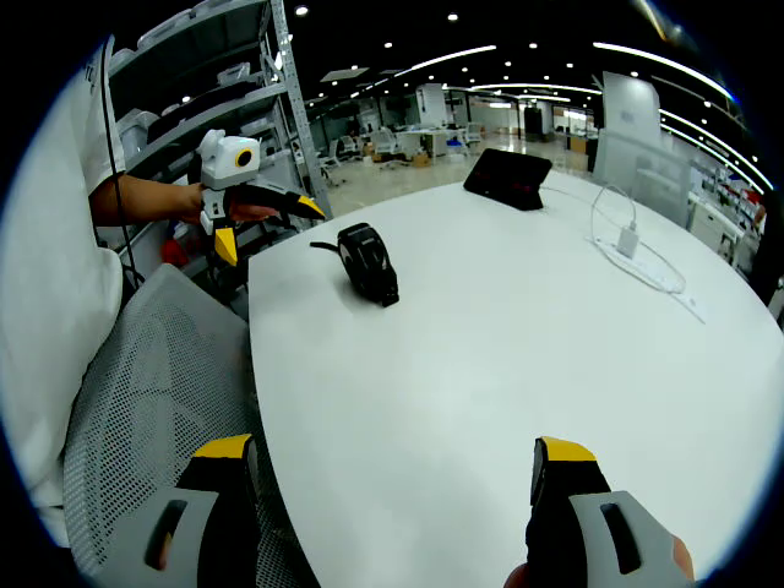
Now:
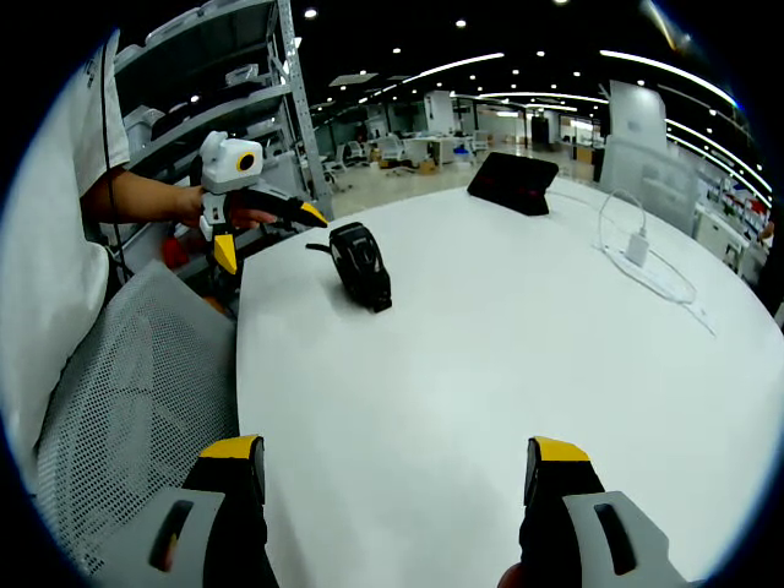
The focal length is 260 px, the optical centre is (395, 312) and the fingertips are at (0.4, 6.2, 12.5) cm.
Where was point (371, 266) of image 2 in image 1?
[380, 264]
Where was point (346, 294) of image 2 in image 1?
[353, 290]
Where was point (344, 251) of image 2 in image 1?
[354, 251]
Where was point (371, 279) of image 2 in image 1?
[379, 276]
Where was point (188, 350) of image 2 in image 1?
[202, 350]
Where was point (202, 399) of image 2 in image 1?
[220, 397]
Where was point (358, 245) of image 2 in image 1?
[367, 245]
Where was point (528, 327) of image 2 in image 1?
[526, 318]
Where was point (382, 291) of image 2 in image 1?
[389, 287]
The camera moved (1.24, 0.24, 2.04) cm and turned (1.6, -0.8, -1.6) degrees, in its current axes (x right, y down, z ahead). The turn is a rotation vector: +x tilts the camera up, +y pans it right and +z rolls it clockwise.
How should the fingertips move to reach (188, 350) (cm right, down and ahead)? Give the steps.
Same point in image 1: (202, 350)
Lens distortion: too large to triangulate
Estimated depth ~ 22.6 cm
Right of the camera ~ -23.9 cm
Down from the camera ~ 4.5 cm
Offset = (right, down, depth) - fingertips = (-23.9, 4.5, 22.6) - (0.4, 6.2, 12.5) = (-24.3, -1.7, 10.1) cm
Between the fingers? no
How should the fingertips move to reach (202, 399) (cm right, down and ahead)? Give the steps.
Same point in image 1: (220, 397)
Lens distortion: too large to triangulate
Estimated depth ~ 20.6 cm
Right of the camera ~ -20.3 cm
Down from the camera ~ 9.2 cm
Offset = (right, down, depth) - fingertips = (-20.3, 9.2, 20.6) - (0.4, 6.2, 12.5) = (-20.7, 3.0, 8.1) cm
Between the fingers? no
